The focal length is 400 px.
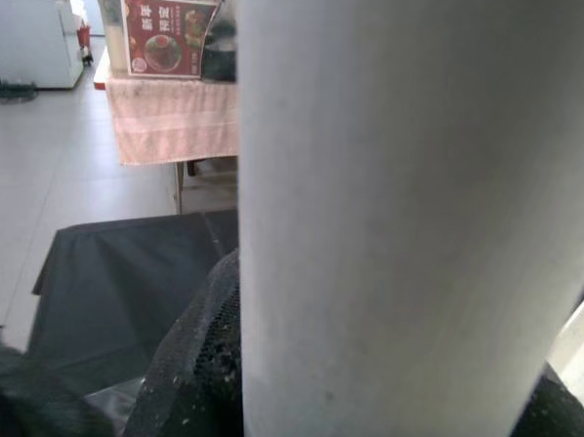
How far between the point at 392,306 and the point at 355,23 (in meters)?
0.033

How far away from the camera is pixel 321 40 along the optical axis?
0.132ft

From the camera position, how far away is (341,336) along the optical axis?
0.177 feet

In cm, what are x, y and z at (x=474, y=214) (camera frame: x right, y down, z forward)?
(2.0, -0.1, 4.4)

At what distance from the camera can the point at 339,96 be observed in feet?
0.137

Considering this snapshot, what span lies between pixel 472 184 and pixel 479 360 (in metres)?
0.026

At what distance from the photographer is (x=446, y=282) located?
0.048 meters

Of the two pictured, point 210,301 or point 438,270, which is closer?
point 438,270

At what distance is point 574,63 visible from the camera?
37mm

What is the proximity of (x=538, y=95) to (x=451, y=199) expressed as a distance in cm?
1.3

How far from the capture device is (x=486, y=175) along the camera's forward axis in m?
0.042

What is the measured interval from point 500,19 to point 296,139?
0.023 metres

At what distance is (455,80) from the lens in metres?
0.038

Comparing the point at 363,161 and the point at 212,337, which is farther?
the point at 212,337

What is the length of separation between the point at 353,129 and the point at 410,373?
0.034 meters

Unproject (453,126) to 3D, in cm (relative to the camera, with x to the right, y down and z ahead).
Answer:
(1.7, -0.9, 4.0)

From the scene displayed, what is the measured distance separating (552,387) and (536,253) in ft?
0.109

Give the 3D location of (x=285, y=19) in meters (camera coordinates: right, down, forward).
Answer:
(-0.001, -0.021, 0.041)

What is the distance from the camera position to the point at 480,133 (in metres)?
0.040

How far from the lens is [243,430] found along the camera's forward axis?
0.203 ft

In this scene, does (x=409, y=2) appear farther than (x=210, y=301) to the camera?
No
